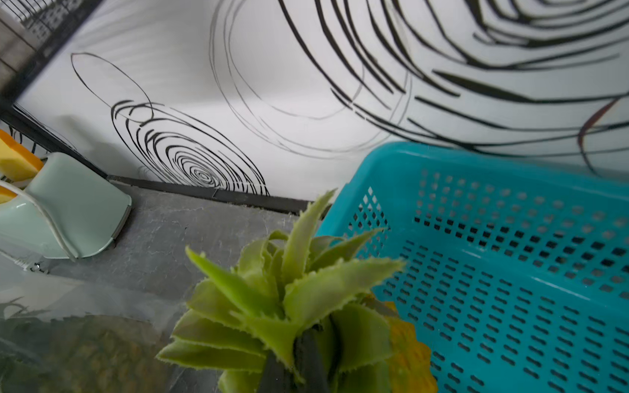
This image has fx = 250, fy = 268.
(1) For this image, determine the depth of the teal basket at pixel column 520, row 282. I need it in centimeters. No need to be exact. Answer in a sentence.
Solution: The teal basket at pixel column 520, row 282 sits 26 centimeters from the camera.
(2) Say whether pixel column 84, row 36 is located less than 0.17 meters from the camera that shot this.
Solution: nope
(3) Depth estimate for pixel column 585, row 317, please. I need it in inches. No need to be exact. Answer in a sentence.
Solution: The estimated depth of pixel column 585, row 317 from the camera is 9 inches.
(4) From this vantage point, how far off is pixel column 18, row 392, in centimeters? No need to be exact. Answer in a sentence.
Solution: In camera coordinates, pixel column 18, row 392 has a depth of 17 centimeters.
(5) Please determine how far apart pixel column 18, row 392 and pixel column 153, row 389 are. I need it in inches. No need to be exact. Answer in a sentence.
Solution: In the real scene, pixel column 18, row 392 and pixel column 153, row 389 are separated by 5 inches, point to point.
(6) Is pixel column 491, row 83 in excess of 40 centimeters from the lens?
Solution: nope
